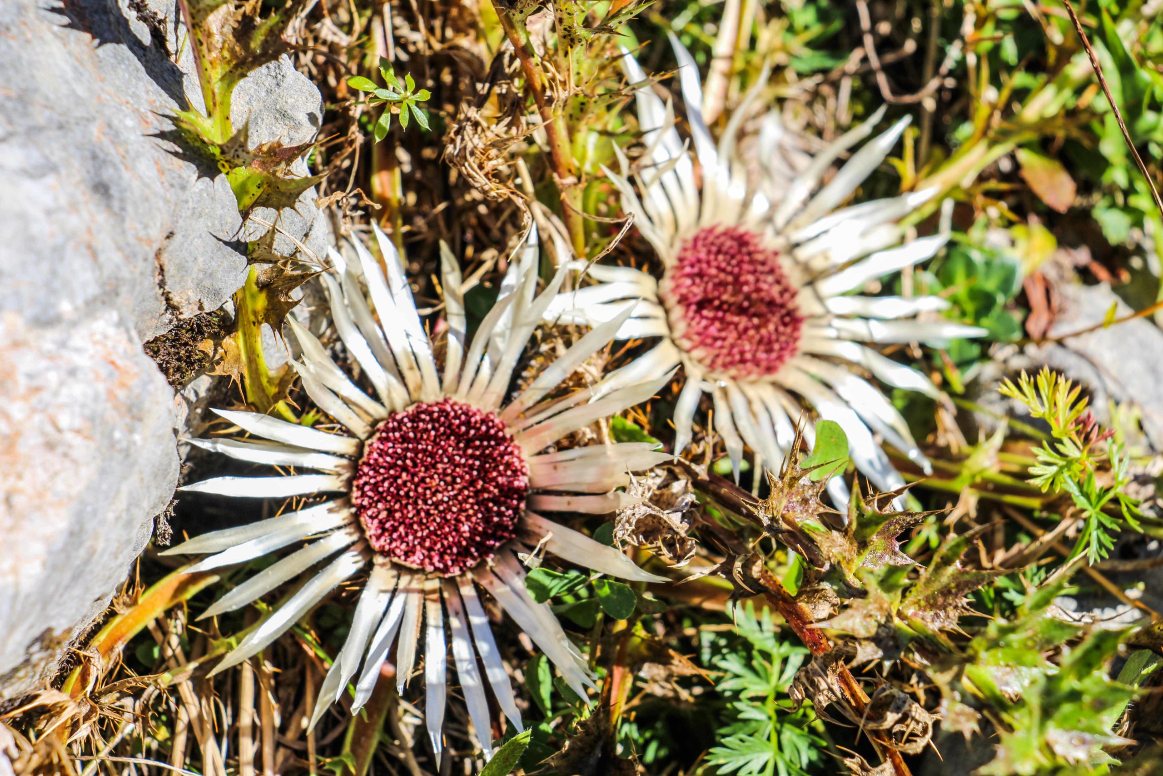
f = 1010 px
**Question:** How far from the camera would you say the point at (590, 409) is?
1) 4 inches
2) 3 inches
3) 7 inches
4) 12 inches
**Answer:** 3

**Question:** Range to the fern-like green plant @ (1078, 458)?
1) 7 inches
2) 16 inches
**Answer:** 1

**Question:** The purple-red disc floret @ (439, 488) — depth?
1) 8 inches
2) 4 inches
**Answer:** 1

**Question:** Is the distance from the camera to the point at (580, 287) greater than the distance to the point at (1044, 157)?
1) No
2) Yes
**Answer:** 1

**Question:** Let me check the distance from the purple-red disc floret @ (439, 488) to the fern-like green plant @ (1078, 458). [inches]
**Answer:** 5 inches

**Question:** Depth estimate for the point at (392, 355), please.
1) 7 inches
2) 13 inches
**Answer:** 1

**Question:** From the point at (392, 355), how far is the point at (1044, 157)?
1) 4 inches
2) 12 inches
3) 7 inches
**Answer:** 3

